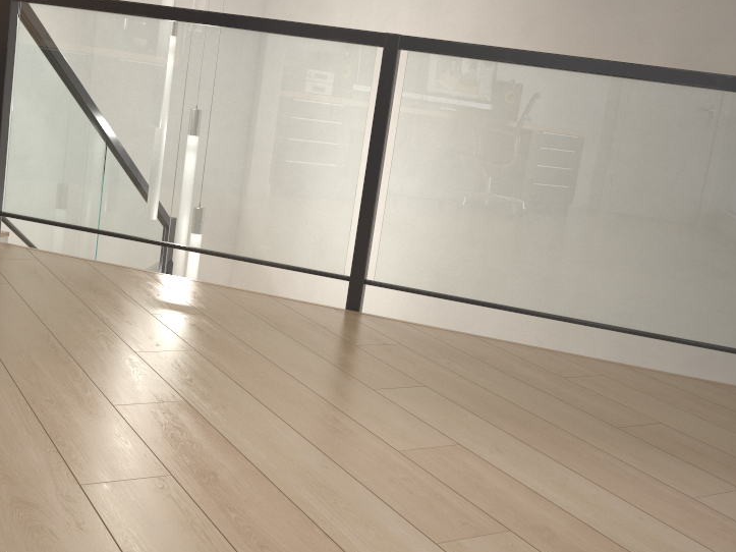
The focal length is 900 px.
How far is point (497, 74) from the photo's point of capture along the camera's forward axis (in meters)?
3.10

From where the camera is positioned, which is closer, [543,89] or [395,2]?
[543,89]

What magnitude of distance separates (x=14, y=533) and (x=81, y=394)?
0.66 m

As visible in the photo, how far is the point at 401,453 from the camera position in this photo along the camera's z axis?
204 cm

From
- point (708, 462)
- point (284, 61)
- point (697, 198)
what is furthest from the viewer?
point (284, 61)

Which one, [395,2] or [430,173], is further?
[395,2]

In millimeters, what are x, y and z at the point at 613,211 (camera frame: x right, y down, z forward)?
(831, -221, 3100)

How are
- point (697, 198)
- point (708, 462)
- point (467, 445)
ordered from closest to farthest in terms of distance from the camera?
point (467, 445), point (708, 462), point (697, 198)

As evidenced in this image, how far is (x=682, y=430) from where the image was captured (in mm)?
2525

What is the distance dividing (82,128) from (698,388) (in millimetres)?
2410

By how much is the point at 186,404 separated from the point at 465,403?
77 cm

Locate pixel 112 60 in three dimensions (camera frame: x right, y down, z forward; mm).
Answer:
(-975, -821, 3376)

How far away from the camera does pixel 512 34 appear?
172 inches

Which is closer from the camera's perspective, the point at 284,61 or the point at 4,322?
the point at 4,322

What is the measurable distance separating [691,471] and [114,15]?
253cm

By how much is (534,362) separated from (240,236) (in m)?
1.18

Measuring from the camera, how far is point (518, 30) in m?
4.34

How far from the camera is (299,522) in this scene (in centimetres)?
164

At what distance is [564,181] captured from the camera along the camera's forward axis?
3.12 m

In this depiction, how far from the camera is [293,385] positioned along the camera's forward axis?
2.39 m

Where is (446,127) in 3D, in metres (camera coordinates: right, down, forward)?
(0.27, -0.52, 3.17)

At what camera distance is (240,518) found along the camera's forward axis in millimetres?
1623

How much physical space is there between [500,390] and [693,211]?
982 mm
